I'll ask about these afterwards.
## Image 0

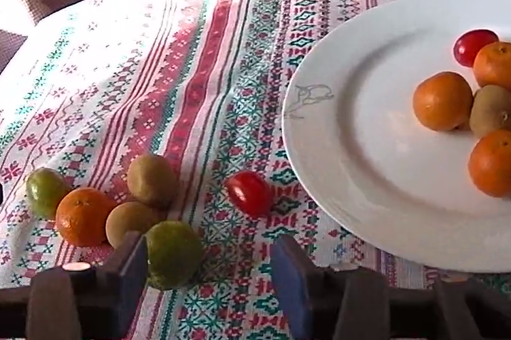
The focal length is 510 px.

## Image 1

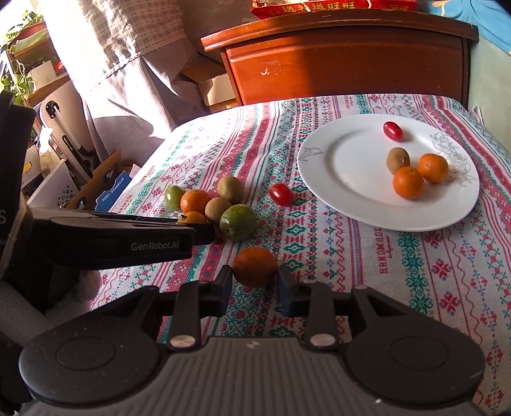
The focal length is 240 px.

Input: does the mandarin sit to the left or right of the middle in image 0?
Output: left
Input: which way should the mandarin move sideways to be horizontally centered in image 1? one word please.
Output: left
